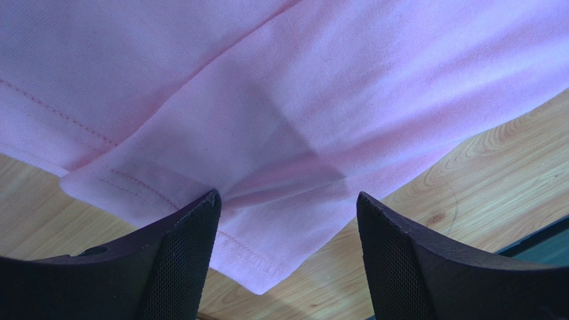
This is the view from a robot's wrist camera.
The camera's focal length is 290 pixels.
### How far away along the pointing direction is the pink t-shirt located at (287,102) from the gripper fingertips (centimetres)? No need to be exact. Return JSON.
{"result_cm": 2}

